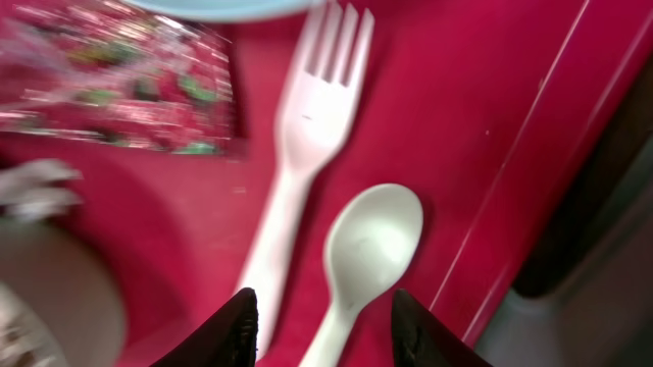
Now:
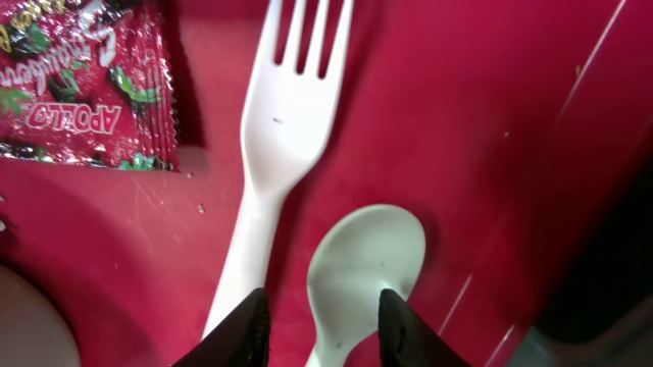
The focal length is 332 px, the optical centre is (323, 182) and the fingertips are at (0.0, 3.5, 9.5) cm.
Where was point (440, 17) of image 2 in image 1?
[436, 42]
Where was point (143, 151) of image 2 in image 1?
[202, 139]
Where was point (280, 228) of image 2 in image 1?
[307, 203]
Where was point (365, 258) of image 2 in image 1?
[374, 228]
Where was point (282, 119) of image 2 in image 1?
[311, 116]
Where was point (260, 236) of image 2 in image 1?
[290, 209]
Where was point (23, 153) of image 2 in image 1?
[104, 139]
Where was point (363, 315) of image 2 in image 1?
[372, 279]
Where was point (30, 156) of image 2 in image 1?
[109, 141]
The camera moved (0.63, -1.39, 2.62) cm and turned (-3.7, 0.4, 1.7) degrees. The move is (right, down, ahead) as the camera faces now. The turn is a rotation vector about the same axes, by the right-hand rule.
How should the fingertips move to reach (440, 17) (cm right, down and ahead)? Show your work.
Match in image 1: (436, 42)
Lens distortion: small
Without the rotation = (436, 42) rotated by (3.7, -0.4, -1.7) degrees = (432, 13)
Shift in x = 432 - 440 = -8 px, too small to triangulate
Depth ≈ 8.4 cm
Right of the camera = (x - centre x) * depth / focal length = (440 - 323) * 8.4 / 332 = 3.0 cm
Down from the camera = (y - centre y) * depth / focal length = (17 - 182) * 8.4 / 332 = -4.2 cm
Offset = (right, down, depth) - fingertips = (3.0, -4.2, 8.4) - (0.0, 3.5, 9.5) = (3.0, -7.7, -1.1) cm
Between the fingers? no
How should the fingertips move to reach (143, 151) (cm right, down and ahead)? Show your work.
Match in image 1: (202, 139)
Lens distortion: small
Without the rotation = (202, 139) rotated by (3.7, -0.4, -1.7) degrees = (197, 121)
Shift in x = 197 - 143 = 54 px
Pixels from centre = 197 - 323 = -126 px
Depth = (focal length * move right - pixels from centre * move ahead) / shift = (332 * 0.63 - (-126) * 2.62) / 54 = (209.16 - (-330.12)) / 54 = 539.28 / 54 = 10.0 cm
Right of the camera = (x - centre x) * depth / focal length = (143 - 323) * 10.0 / 332 = -5.4 cm
Down from the camera = (y - centre y) * depth / focal length = (151 - 182) * 10.0 / 332 = -0.9 cm
Offset = (right, down, depth) - fingertips = (-5.4, -0.9, 10.0) - (0.0, 3.5, 9.5) = (-5.4, -4.4, 0.5) cm
Between the fingers? no
